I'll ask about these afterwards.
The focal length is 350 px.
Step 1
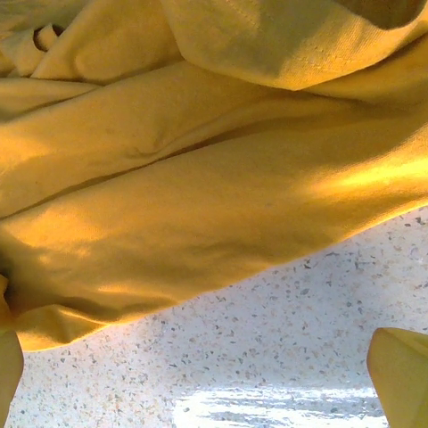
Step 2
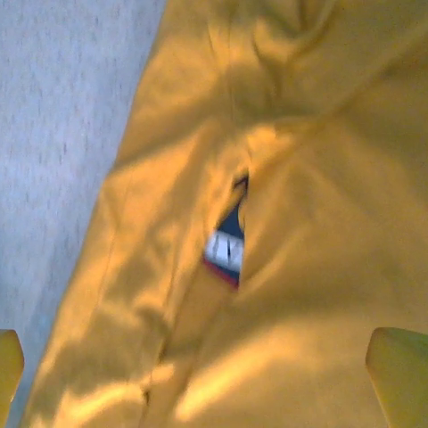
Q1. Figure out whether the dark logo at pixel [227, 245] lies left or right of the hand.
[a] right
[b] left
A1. [a]

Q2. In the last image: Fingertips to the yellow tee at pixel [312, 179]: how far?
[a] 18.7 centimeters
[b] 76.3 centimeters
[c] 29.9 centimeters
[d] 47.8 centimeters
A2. [a]

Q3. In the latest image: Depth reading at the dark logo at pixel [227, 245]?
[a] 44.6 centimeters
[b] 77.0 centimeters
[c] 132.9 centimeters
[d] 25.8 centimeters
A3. [d]

